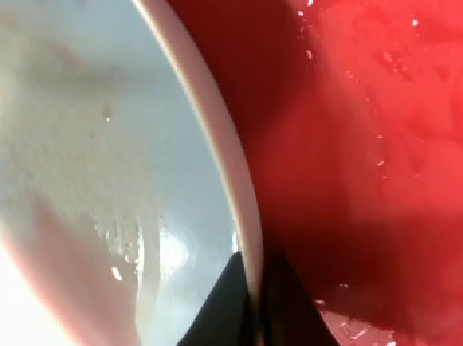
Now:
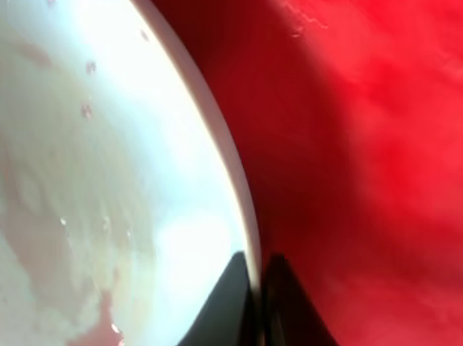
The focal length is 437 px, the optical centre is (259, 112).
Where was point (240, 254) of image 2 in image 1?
on the gripper
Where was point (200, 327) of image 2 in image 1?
on the gripper
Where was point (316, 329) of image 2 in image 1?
on the gripper
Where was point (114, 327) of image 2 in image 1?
out of view
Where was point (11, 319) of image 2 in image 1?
out of view
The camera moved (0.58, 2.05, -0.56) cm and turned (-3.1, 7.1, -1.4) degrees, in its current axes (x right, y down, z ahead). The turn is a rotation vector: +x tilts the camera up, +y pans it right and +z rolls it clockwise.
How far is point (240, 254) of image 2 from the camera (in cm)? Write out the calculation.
Same point in image 1: it moves with the camera, so can't triangulate
Depth ≈ 8.9 cm
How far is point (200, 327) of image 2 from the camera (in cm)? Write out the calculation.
Same point in image 1: it moves with the camera, so can't triangulate
Depth ≈ 6.2 cm
